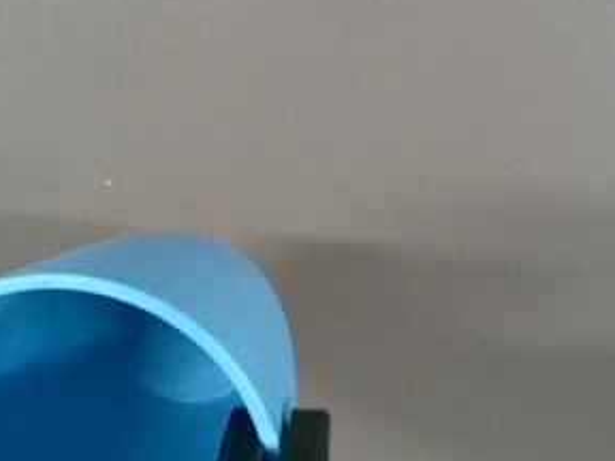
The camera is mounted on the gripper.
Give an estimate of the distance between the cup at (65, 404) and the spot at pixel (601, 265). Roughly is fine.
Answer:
20 centimetres
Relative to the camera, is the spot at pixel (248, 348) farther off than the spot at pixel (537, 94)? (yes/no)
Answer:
No
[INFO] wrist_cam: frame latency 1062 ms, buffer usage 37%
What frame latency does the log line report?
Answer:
1062 ms
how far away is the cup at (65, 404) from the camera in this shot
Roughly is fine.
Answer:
22 centimetres
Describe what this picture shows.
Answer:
A blue cup lies at the lower left against a plain greyish-brown surface, with dark gripper fingertips on either side of its rim and soft shadows to the right.
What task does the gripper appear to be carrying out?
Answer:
gripping an object by its rim
